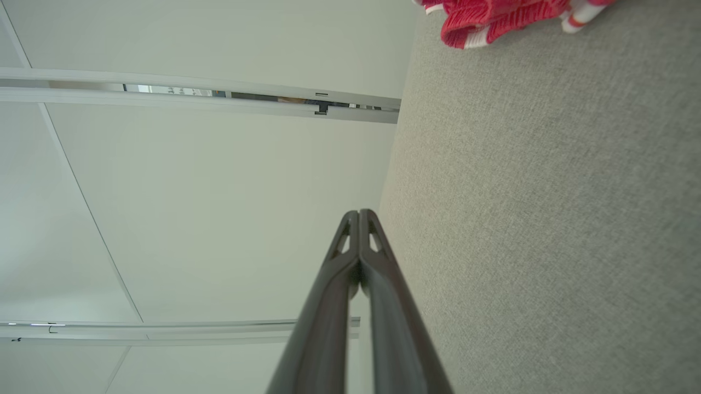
### Let me check the distance from the spot at (x=480, y=230) to the spot at (x=80, y=324). (Unit: millimeters) Number only.
1794

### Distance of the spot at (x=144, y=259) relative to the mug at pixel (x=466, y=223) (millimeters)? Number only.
mug not found

